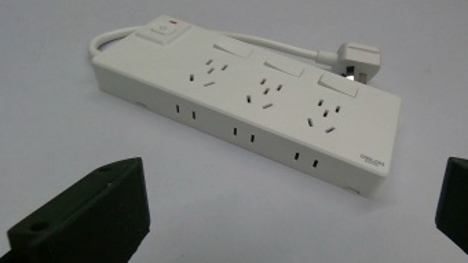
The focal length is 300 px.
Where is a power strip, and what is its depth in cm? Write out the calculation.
Location: (284, 108)
Opposite edges: (112, 45), (391, 150)
Size in the image = √((391 - 112)² + (150 - 45)²) = 298 px
Actual size ≈ 20.9 cm
Distance from the camera = focal length · actual size / size in the image = 300 · 20.9 / 298 = 21.0 cm
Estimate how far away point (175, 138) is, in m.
0.201
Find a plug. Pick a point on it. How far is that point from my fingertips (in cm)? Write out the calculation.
Where the fingertips would meet: pixel (298, 185), depth ≈ 11.4 cm
Plug: pixel (354, 64), depth ≈ 24.3 cm
Ahead = object depth - fingertip depth = 24.3 - 11.4 = 12.9 cm
Right of the fingertips ≈ 5.7 cm
Down from the fingertips ≈ -9.0 cm
Total distance = √(ahead² + right² + down²) = √(12.9² + 5.7² + (-9.0)²) = 16.7 cm
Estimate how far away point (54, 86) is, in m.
0.217
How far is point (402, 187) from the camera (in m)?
0.202
